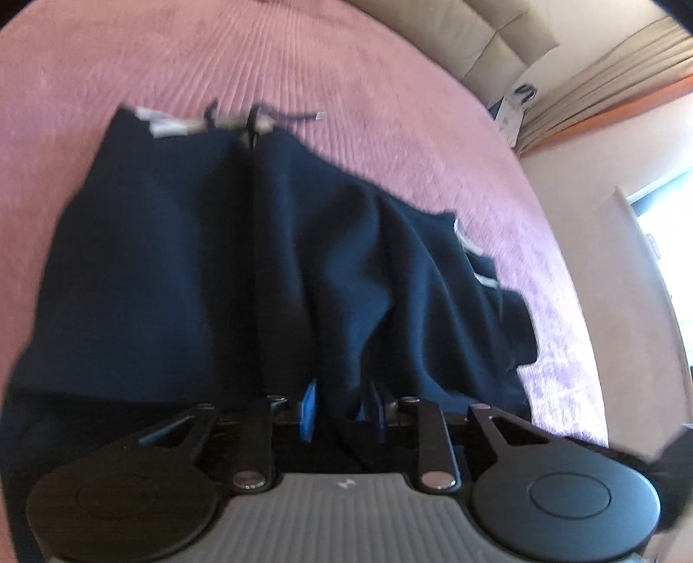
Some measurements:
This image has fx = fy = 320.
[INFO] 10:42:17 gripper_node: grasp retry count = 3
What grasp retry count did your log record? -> 3 retries
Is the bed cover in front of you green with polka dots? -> No, it's pink with ridged lines.
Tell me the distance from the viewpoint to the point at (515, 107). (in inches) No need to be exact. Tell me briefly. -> Approximately 62 inches.
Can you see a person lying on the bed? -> No, there is no person on the bed.
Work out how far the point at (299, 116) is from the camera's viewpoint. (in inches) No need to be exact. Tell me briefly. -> I'd say 13 inches.
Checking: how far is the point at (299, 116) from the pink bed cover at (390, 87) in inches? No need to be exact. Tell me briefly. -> Approximately 15 inches.
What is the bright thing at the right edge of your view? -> It looks like a window letting in daylight.
